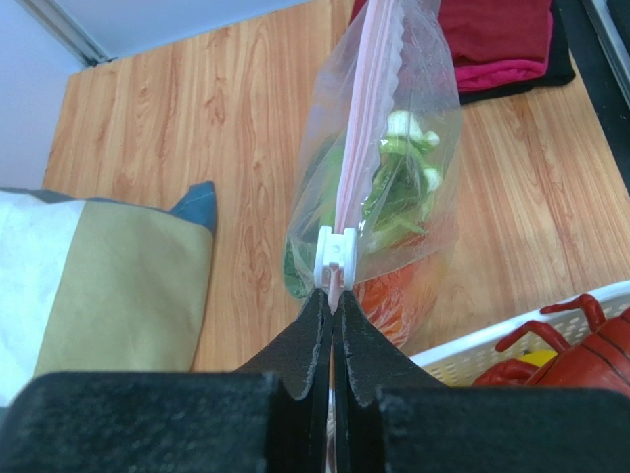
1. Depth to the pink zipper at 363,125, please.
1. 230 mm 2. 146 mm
2. 146 mm
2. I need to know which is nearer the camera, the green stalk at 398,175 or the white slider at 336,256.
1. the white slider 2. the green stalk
1. the white slider
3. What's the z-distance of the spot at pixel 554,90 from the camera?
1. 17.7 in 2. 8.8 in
1. 17.7 in
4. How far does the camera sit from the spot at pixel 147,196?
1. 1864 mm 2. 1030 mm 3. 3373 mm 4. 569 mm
4. 569 mm
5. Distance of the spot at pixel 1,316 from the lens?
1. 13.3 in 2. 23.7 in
1. 13.3 in
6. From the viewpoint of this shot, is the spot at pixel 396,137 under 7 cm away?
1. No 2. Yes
1. No
